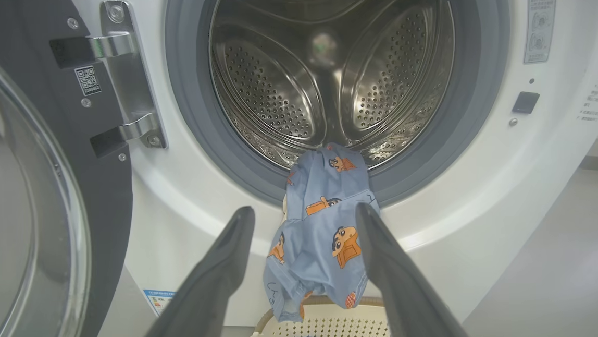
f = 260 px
Need depth of the point at (120, 82) from the camera. Report lengths in centimeters. Just the number.
24.2
distance camera the point at (529, 59)
Report lengths in centimeters. Just the number.
24.0
From this vantage point, how far off is the point at (101, 163) (centimeters)? Just the number.
22.4
Does the point at (190, 248) lie farther from the camera than the point at (596, 266)?
no
How far into the scene is the point at (274, 256), counting from the camera (centimeters)? Just the number.
31.9
depth of the point at (377, 168)
Report lengths in centimeters. Just the number.
35.3
